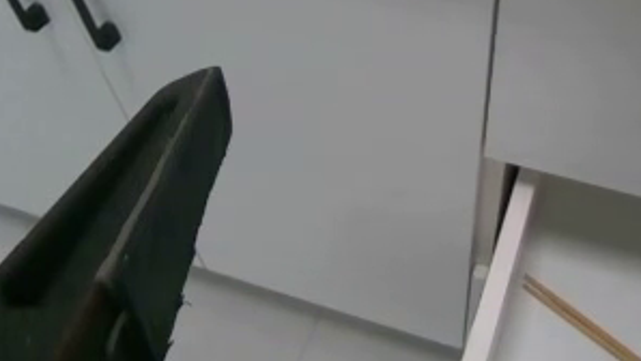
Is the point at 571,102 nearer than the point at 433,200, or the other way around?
the point at 571,102

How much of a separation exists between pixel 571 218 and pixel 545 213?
0.093 ft

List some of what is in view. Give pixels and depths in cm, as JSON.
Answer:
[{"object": "drawer", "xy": [493, 286], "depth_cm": 56.6}, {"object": "single chopstick", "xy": [627, 357], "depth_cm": 65.5}]

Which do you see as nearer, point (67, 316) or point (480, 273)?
point (67, 316)

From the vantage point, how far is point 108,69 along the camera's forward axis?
70.5cm

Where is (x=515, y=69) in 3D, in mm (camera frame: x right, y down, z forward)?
(139, -80, 491)

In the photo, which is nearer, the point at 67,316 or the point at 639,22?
the point at 67,316

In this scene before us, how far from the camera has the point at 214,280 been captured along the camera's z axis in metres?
1.156

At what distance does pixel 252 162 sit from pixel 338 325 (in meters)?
0.432

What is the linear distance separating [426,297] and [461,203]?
227mm

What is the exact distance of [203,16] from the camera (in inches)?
22.83

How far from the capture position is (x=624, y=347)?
66.3cm

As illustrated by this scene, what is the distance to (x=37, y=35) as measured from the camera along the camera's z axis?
70.8cm

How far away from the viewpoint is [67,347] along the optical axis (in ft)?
0.260

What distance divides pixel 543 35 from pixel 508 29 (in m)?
0.024

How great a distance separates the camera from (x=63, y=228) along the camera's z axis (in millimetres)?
93

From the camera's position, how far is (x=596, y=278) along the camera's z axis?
704 mm

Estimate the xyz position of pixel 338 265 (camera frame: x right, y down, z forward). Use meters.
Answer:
(0.024, 0.101, 0.876)
